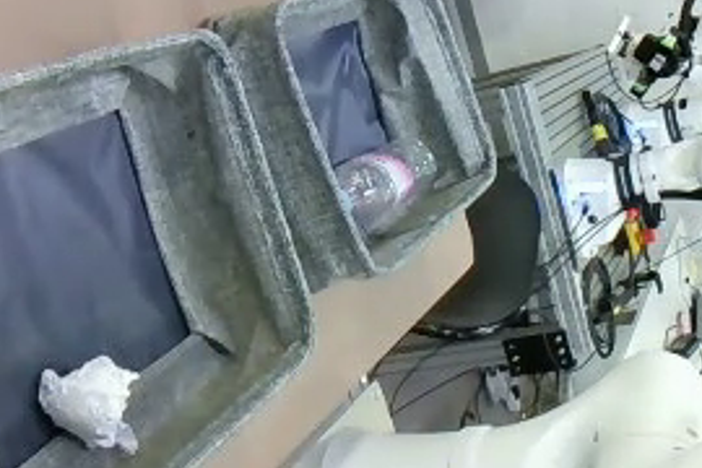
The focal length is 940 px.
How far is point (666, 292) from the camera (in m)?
2.552
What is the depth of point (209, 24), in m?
0.669
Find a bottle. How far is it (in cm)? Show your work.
Pixel: (383, 183)
Edge pixels: (375, 151), (405, 211)
Size in pixels = sqrt((405 - 375)^2 + (211 - 151)^2) = 67 px
True size ≈ 5.9 cm
Depth = focal length * true size / size in pixels = 940 * 5.9 / 67 = 82.8 cm
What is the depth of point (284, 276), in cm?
60.7
